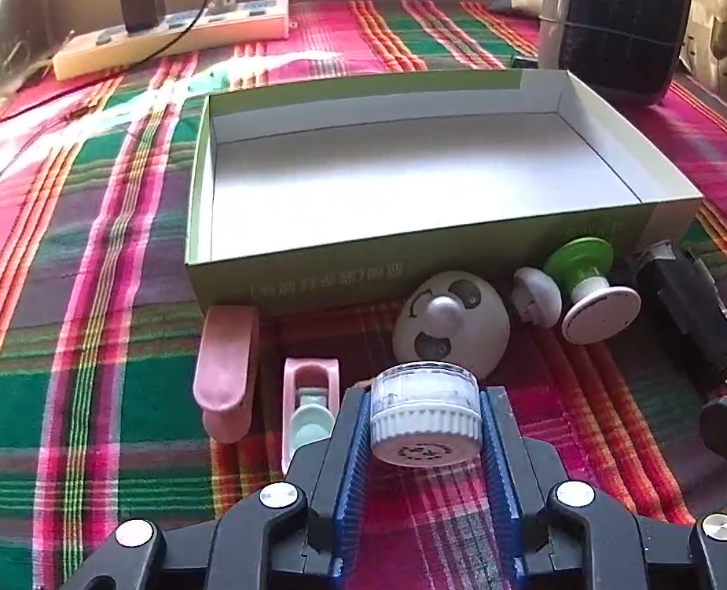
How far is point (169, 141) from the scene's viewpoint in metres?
0.289

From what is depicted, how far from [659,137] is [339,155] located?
0.243 m

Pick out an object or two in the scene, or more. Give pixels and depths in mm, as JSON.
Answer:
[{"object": "power strip", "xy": [172, 39], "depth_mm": 397}, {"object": "white ribbed lid", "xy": [424, 413], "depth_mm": 105}, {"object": "green-and-white knob", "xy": [589, 283], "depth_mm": 174}, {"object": "pink case", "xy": [225, 370], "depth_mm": 153}, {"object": "white round gadget", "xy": [451, 327], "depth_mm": 167}]

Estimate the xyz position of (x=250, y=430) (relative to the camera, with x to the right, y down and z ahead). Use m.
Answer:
(-0.041, 0.048, 0.163)

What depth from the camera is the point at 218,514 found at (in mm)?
143

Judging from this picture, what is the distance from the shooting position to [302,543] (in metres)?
0.075

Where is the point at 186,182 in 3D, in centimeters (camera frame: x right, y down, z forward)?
(-10.2, -6.2, 25.8)

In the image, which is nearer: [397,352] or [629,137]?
[397,352]

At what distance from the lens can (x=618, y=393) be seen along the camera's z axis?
0.552 feet

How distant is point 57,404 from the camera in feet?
0.549

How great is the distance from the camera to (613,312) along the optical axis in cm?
16.8

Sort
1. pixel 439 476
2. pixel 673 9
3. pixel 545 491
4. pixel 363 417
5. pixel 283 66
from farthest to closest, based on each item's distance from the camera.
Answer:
1. pixel 283 66
2. pixel 673 9
3. pixel 439 476
4. pixel 363 417
5. pixel 545 491

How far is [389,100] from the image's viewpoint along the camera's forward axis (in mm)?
285

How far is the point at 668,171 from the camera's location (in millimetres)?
217

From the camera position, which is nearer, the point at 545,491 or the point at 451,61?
the point at 545,491

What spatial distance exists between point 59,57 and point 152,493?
1.499 feet

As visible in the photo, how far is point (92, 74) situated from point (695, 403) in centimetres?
54.5

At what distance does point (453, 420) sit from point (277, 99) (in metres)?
0.230
